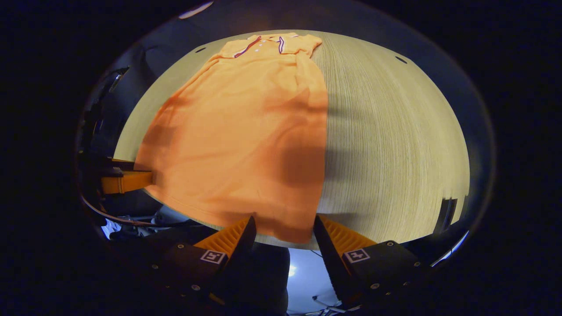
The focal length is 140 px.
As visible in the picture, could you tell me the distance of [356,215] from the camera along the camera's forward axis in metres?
0.113

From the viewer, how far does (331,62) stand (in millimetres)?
191

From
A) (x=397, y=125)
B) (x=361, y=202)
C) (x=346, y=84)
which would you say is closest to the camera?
(x=361, y=202)

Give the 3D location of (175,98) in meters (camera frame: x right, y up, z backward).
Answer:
(-0.205, 0.137, -0.188)

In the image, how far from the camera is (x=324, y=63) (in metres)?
0.191

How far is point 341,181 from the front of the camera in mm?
125

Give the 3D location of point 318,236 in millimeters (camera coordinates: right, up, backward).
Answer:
(33, -77, -107)

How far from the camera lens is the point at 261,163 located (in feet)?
0.449

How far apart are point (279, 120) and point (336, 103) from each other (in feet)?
0.260

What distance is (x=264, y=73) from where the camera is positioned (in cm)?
17.7

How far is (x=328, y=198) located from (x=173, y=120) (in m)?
0.256

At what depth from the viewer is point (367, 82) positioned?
0.547ft

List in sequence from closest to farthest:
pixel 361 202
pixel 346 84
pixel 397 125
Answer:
pixel 361 202 < pixel 397 125 < pixel 346 84

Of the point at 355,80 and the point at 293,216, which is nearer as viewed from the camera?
the point at 293,216

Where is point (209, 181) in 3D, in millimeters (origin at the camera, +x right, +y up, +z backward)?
(-81, -25, -140)

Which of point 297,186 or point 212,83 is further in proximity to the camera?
point 212,83

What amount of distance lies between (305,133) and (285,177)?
5.5cm

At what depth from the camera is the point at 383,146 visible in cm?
13.1

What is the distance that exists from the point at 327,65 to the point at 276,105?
0.510 feet

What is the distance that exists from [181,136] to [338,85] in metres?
0.241

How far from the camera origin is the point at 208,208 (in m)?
0.133

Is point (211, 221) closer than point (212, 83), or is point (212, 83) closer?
point (211, 221)

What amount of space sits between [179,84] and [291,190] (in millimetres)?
372
